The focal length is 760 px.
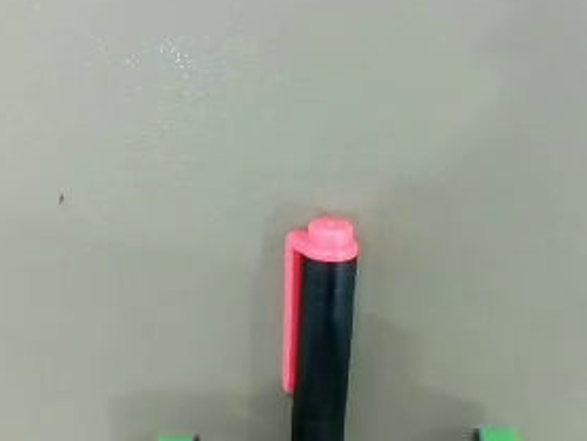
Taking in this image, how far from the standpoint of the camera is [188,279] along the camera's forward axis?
15.1 cm

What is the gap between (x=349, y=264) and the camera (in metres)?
0.139

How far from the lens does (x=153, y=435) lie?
6.40 inches

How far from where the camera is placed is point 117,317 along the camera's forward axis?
0.154 metres

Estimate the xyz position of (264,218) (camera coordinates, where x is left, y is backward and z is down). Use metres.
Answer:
(0.005, -0.146, 0.000)

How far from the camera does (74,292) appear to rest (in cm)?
15.3

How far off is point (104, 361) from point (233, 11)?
0.077m

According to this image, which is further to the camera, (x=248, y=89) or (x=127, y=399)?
(x=127, y=399)

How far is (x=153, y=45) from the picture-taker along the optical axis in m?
0.137

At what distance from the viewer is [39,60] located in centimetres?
13.9

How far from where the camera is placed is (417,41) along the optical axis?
13.4cm

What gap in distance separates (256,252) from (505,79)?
5.7 cm

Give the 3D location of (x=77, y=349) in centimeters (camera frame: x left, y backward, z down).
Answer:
(4.6, -15.7, 2.7)

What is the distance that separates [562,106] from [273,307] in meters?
0.068

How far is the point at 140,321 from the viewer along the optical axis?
154 millimetres

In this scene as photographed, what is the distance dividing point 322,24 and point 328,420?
0.250 ft

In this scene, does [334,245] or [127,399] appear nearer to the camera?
[334,245]

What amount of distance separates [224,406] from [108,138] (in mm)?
61

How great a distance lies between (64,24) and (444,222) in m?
0.081

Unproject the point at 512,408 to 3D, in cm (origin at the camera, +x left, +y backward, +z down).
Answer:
(-4.6, -15.5, 4.0)
